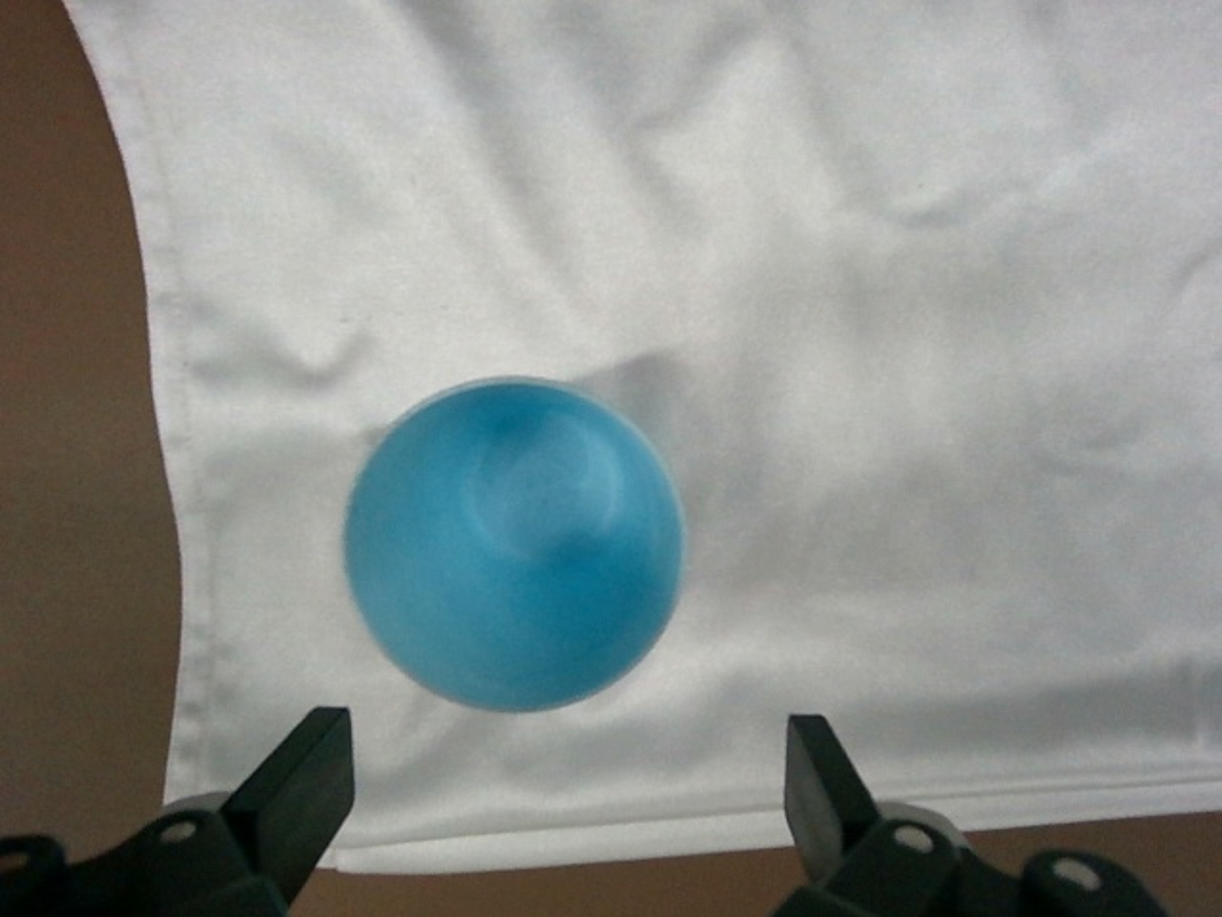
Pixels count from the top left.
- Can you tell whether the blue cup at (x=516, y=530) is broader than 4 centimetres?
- Yes.
